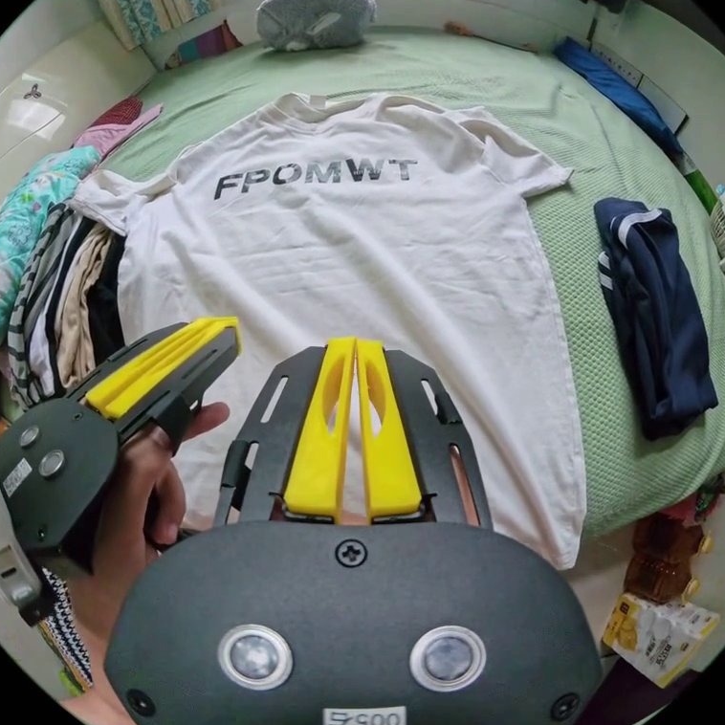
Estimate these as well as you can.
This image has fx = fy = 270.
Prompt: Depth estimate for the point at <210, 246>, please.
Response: ~28.9 centimetres

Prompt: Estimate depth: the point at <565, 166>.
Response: ~28.5 centimetres

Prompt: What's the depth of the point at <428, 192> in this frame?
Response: ~28.7 centimetres

